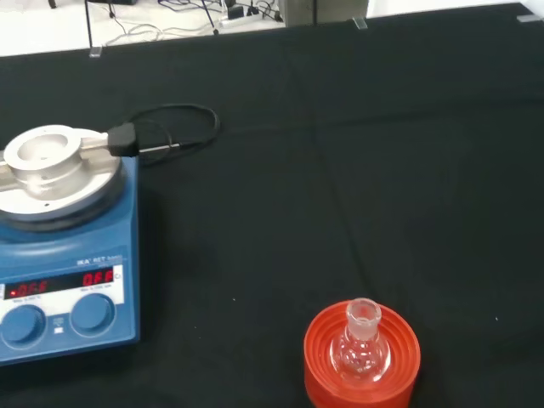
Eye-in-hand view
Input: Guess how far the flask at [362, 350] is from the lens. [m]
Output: roughly 0.42 metres
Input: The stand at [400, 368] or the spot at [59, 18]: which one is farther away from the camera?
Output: the spot at [59, 18]
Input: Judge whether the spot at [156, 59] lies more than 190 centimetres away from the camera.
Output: no
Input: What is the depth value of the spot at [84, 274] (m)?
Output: roughly 0.50 metres
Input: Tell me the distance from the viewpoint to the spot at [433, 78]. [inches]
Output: roughly 33 inches
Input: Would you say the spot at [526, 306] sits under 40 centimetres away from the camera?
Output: no
